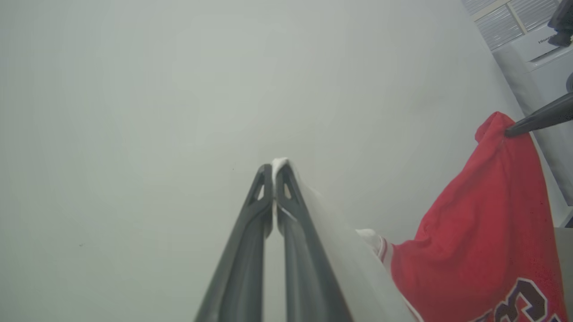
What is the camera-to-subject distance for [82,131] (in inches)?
22.14

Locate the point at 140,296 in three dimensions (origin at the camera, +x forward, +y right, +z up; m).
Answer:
(0.532, -0.365, -0.359)

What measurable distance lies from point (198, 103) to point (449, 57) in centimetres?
86.3

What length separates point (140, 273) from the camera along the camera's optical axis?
1.773ft

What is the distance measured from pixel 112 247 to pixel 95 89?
0.424 meters

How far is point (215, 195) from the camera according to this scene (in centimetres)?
58.6

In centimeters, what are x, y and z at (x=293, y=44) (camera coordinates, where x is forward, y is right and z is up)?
(68.2, 2.4, 34.1)

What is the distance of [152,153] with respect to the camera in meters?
0.586

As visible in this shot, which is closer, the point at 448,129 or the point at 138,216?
the point at 138,216

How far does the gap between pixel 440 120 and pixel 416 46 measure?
0.268 meters

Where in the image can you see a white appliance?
(537, 49)

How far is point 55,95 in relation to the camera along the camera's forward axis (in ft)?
1.821

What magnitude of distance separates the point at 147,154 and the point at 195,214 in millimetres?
207

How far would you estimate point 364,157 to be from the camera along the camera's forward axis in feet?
2.156

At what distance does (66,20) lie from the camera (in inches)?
22.97

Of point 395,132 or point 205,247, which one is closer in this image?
point 205,247

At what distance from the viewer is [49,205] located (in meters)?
0.520

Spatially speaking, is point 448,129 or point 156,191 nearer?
point 156,191
